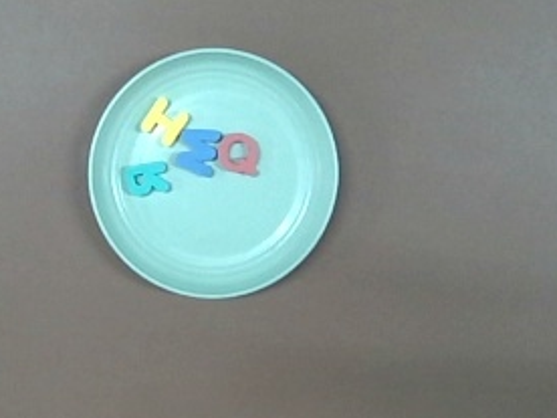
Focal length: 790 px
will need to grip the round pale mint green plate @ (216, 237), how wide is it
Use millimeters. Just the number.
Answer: 199
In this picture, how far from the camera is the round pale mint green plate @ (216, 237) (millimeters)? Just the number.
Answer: 653
